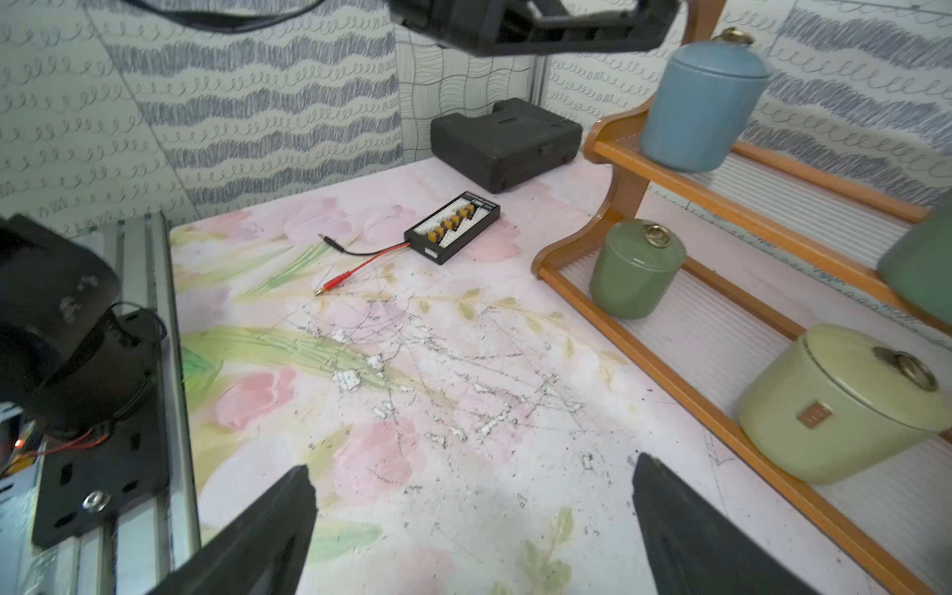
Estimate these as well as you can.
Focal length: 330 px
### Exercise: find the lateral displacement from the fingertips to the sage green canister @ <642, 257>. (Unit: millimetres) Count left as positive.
-159

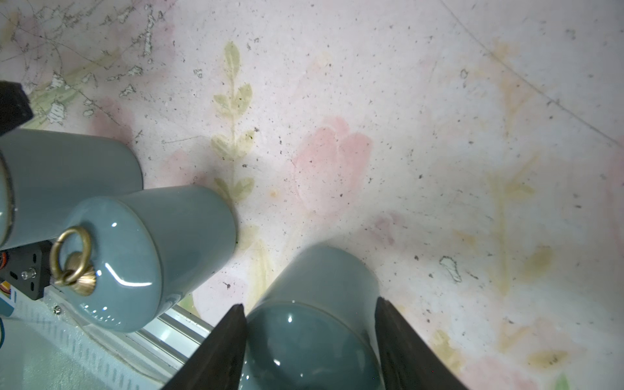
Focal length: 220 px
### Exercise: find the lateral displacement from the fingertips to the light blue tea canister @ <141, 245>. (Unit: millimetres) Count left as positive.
85

